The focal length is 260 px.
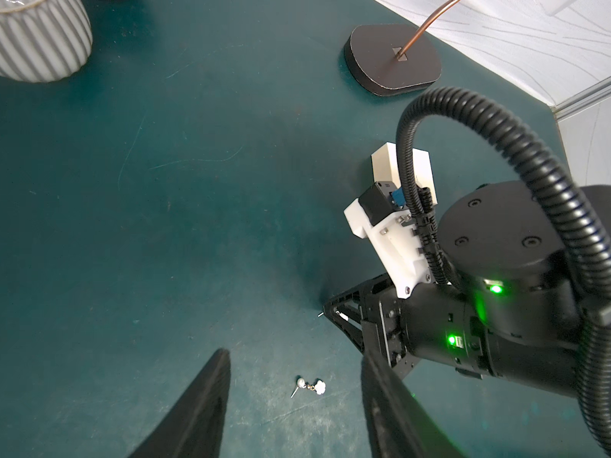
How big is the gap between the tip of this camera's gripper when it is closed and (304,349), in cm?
19.7

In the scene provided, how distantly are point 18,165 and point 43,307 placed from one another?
11.9 centimetres

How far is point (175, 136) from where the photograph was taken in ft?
0.90

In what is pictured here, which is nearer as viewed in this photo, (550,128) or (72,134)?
(72,134)

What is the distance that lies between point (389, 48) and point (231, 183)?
0.36 meters

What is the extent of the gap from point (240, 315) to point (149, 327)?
8.0 centimetres

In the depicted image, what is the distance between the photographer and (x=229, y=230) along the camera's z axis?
275mm

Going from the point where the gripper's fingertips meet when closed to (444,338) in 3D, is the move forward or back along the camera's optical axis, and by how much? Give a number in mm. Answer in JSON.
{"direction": "forward", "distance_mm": 81}

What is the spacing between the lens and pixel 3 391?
184 mm

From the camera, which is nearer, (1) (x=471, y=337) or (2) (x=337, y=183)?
(1) (x=471, y=337)

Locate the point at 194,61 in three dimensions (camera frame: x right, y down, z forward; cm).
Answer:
(-13.6, -19.2, 30.2)

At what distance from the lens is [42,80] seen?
0.22m

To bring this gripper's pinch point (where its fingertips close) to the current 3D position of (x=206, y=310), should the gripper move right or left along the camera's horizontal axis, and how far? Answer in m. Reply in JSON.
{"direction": "left", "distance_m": 0.094}

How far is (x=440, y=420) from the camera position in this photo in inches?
12.94

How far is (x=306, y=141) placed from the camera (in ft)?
1.12

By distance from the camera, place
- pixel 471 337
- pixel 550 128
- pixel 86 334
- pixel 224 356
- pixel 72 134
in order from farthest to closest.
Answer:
1. pixel 550 128
2. pixel 72 134
3. pixel 86 334
4. pixel 471 337
5. pixel 224 356

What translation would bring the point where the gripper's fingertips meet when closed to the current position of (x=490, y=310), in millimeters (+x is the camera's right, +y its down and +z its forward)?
(92, -11, 31)

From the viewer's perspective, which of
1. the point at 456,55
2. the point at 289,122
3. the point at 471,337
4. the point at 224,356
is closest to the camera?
the point at 224,356

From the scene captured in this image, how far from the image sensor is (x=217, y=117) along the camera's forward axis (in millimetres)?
298

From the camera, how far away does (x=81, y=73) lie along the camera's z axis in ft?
0.82

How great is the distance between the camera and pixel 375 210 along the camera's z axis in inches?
7.97

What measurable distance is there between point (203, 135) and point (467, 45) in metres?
0.62

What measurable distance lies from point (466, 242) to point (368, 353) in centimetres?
8.2

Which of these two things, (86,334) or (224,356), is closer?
(224,356)

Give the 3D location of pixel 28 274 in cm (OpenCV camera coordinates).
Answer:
(-22.6, 3.5, 20.2)

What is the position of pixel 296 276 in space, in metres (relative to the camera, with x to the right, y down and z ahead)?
(-0.012, 0.050, 0.294)

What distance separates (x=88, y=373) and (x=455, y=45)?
0.79 meters
